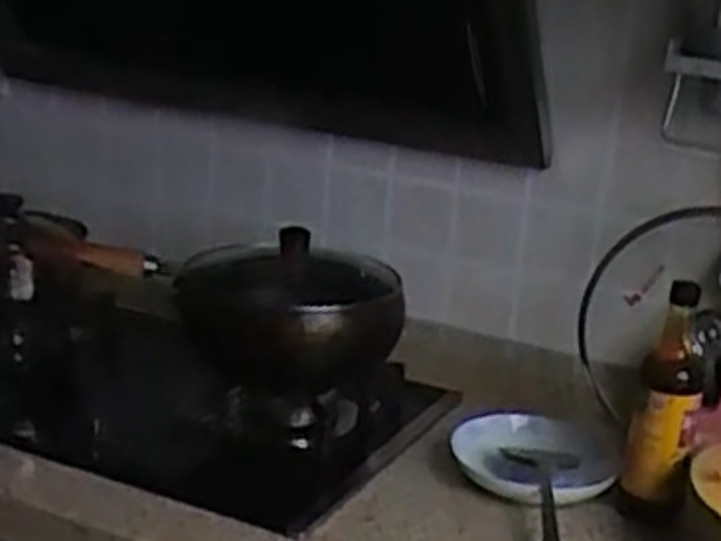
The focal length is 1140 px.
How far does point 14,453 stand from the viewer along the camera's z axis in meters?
1.286

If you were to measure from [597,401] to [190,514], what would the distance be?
1.968ft

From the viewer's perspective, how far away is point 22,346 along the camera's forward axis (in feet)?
4.883

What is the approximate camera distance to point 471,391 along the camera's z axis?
5.056 feet

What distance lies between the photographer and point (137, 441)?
1.398m

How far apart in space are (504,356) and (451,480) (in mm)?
300

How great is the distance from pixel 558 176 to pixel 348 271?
0.332m

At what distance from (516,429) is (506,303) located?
21.9 cm

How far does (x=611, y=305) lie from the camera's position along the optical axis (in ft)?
4.901

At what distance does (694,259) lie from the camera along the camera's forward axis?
144.3 centimetres

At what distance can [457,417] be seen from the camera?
4.784 feet

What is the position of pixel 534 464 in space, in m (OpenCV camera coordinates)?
(0.204, 0.228, 1.324)

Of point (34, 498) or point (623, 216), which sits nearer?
point (34, 498)

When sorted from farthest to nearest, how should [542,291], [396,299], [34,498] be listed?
1. [542,291]
2. [396,299]
3. [34,498]

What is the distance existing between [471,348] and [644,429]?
358mm

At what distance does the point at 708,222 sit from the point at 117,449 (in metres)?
0.792

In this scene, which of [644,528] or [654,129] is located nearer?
[644,528]

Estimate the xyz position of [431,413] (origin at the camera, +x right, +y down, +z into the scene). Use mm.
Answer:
(94, 189, 1491)

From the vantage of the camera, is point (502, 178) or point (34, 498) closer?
point (34, 498)

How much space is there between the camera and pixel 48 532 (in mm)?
1181

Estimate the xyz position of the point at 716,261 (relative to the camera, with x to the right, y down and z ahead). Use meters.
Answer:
(0.454, -0.011, 1.437)

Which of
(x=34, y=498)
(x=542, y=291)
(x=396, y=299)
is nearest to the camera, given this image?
(x=34, y=498)

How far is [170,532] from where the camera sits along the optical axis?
1165mm
